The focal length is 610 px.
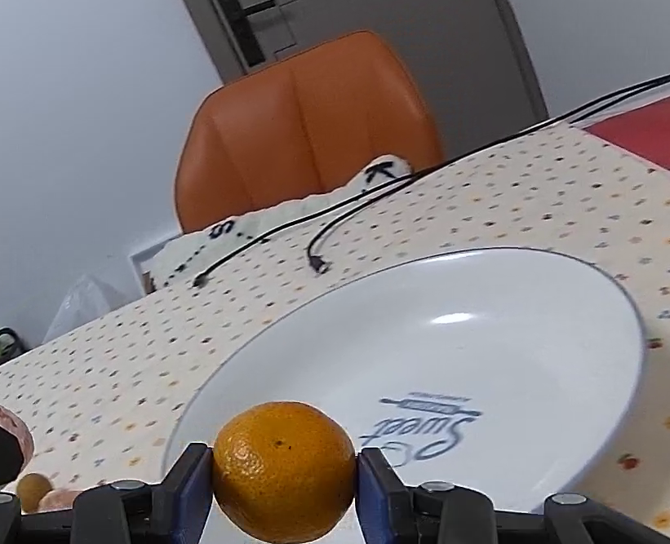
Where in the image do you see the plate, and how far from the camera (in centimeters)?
[556,296], 26.4 centimeters

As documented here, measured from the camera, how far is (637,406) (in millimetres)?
219

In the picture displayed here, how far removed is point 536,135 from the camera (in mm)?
574

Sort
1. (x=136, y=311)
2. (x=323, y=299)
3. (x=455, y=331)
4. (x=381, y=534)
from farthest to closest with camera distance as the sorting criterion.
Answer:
(x=136, y=311)
(x=323, y=299)
(x=455, y=331)
(x=381, y=534)

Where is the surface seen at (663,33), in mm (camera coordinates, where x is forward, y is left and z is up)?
(994, -639, 467)

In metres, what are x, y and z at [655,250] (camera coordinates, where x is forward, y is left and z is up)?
(0.311, -0.181, 0.014)

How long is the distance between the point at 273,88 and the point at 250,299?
0.622 metres

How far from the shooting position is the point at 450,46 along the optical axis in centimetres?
170.0

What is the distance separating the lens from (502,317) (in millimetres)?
288

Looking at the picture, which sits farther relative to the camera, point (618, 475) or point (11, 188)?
point (11, 188)

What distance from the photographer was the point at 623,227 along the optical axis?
0.350 metres

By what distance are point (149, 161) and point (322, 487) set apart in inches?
68.93

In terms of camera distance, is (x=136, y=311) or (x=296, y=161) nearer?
(x=136, y=311)

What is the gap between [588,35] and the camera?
4.234ft

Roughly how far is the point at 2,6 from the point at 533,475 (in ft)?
6.249

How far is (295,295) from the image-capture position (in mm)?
458

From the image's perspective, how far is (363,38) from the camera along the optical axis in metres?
0.919

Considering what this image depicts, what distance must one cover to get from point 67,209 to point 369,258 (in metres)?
1.558
